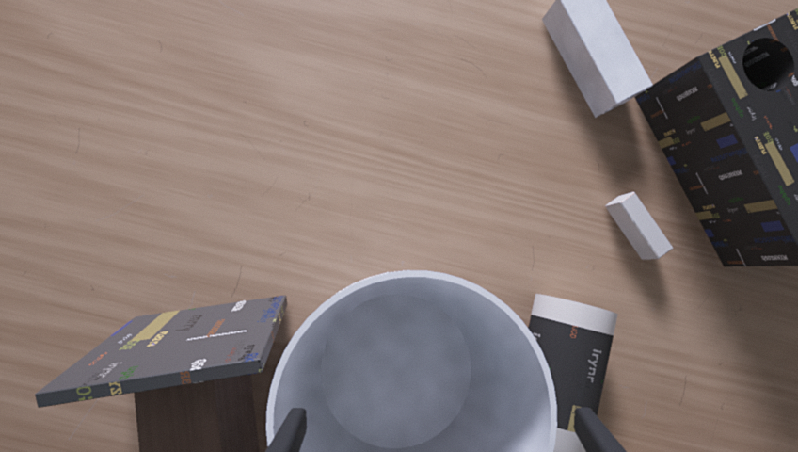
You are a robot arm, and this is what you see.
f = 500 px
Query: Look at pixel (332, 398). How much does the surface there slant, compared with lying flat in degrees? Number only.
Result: 0
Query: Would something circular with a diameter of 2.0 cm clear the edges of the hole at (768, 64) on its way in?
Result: yes
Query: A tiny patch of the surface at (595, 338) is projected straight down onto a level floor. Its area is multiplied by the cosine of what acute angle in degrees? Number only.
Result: 11
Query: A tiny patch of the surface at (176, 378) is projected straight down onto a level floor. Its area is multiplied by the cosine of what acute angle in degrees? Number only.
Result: 13
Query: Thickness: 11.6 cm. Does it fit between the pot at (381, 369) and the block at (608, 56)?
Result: yes
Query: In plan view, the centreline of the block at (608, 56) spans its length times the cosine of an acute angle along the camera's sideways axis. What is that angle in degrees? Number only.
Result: 62
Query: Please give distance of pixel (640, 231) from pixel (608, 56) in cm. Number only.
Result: 13.0
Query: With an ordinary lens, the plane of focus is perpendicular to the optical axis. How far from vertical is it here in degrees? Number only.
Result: 83
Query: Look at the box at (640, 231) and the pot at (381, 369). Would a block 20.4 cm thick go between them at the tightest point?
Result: no
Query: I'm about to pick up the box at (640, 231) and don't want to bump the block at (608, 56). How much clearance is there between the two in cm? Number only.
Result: 6.5
